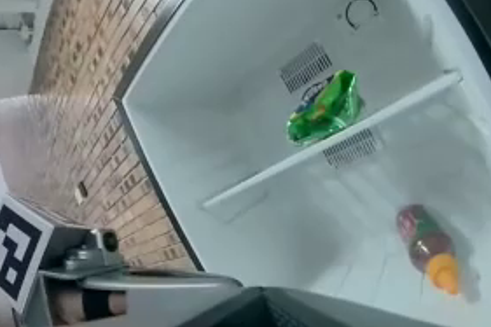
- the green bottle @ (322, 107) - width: 44 mm.
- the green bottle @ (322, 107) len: 87 mm.
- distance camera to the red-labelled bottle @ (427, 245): 260 mm.
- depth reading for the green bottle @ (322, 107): 261 mm.
